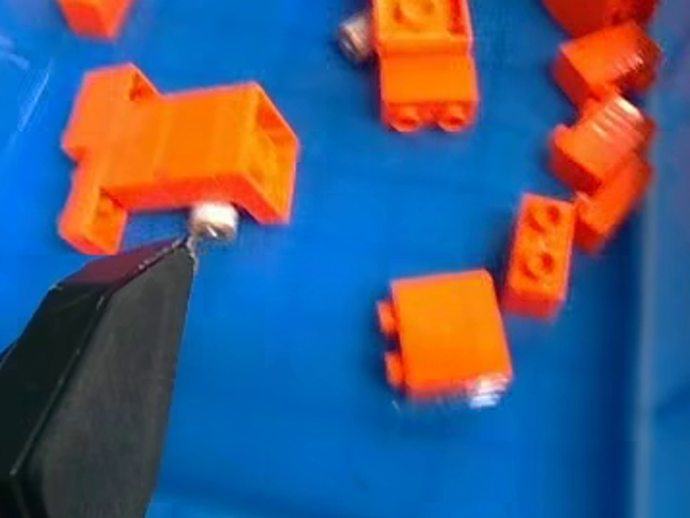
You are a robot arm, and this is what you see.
Prompt: So how far away from us is the surface at (557, 455) in this picture?
A: 19.7 centimetres
B: 71.0 centimetres
C: 30.2 centimetres
D: 46.3 centimetres
Response: A: 19.7 centimetres

Prompt: Where along the depth axis is the surface at (416, 232), counting from the camera?
A: 15.6 centimetres
B: 22.7 centimetres
Response: B: 22.7 centimetres

Prompt: For this image, determine the depth of the surface at (584, 362).
A: 20.6 centimetres
B: 44.2 centimetres
C: 30.2 centimetres
Response: A: 20.6 centimetres

